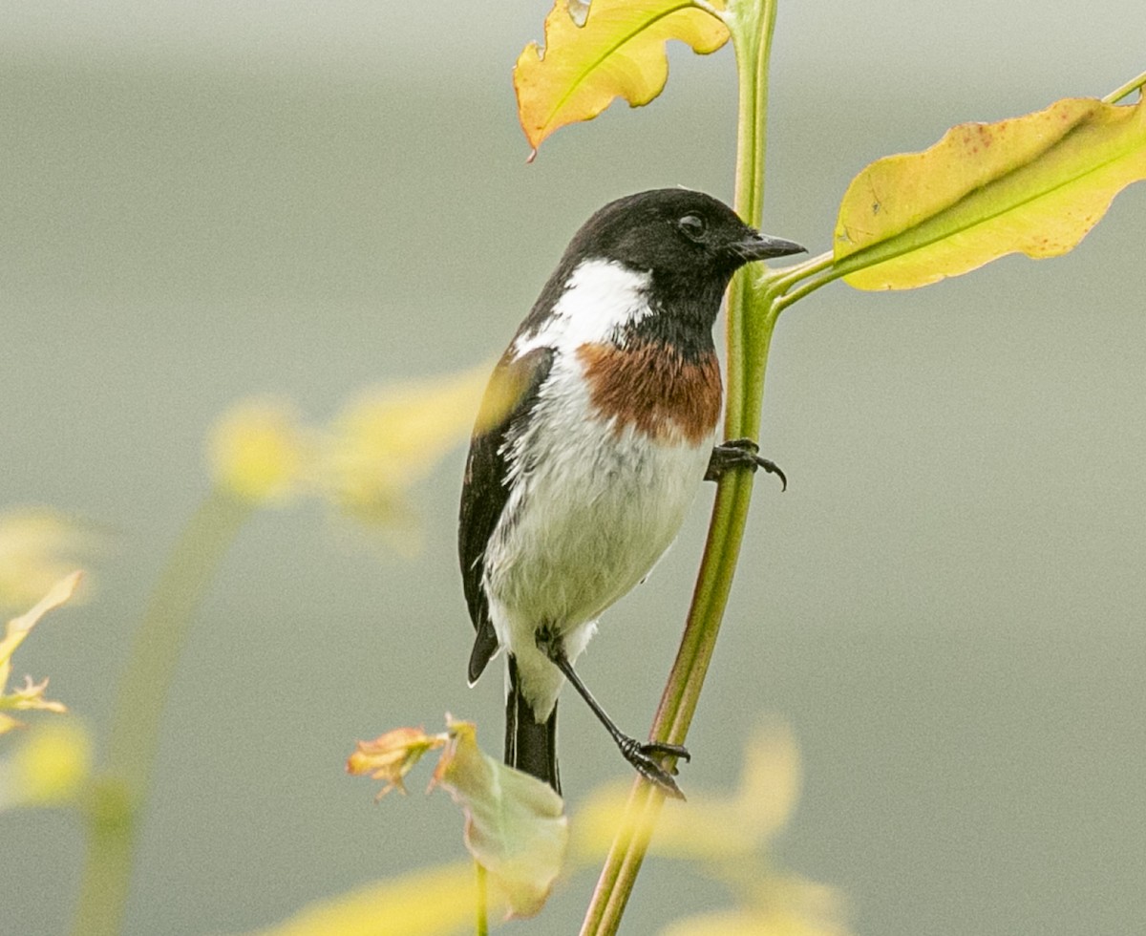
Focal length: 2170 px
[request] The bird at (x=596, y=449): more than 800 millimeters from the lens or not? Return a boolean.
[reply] False
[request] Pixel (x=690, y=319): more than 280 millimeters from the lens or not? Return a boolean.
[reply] True
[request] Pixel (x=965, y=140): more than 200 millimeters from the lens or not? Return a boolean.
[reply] True
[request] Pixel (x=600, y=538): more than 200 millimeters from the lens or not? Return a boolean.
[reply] True
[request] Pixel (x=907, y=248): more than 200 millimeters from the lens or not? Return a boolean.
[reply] True
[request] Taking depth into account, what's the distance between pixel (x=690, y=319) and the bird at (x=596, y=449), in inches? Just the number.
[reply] 1.2
